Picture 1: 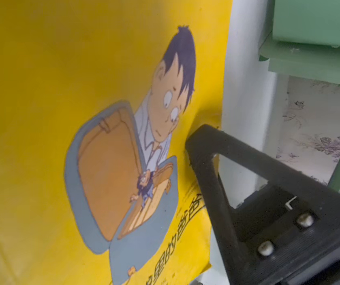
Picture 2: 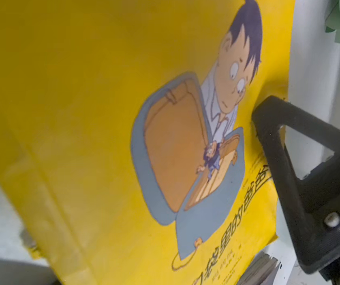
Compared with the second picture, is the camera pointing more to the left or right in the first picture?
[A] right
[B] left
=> A
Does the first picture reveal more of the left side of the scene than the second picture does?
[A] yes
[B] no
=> B
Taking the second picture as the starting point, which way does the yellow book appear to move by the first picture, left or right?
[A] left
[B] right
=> A
